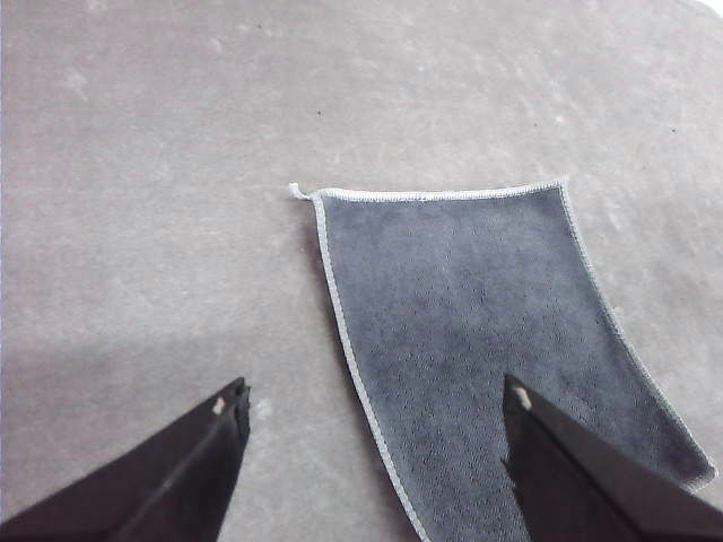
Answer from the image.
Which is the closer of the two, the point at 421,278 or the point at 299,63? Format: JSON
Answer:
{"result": "point at 421,278"}
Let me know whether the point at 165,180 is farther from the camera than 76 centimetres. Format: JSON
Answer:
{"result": false}
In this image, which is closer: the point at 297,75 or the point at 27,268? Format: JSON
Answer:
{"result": "point at 27,268"}
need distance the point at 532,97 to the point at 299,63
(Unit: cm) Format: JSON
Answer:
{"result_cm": 25.3}
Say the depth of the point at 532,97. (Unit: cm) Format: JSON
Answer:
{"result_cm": 53.3}
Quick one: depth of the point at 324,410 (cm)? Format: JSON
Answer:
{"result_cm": 28.7}
